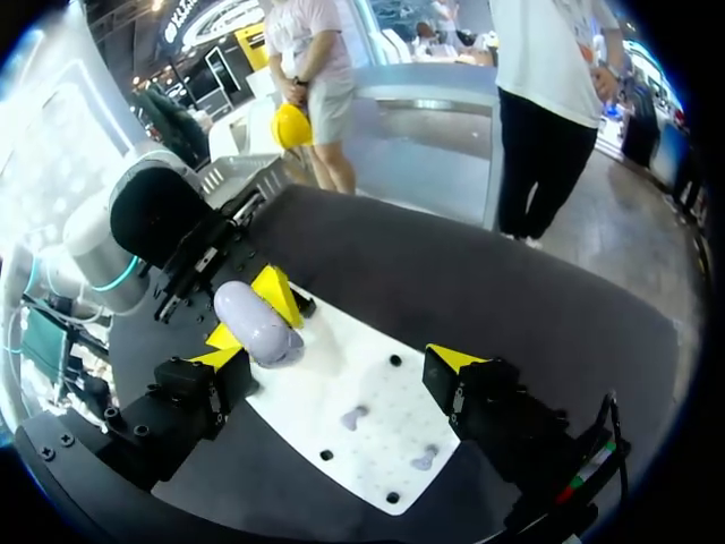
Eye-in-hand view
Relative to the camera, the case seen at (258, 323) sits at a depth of 109mm.
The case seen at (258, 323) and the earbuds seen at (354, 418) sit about 132mm from each other.
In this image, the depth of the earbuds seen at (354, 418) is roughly 176mm.
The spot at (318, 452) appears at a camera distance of 187mm.
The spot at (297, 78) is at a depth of 803mm.
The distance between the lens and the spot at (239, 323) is 109mm.
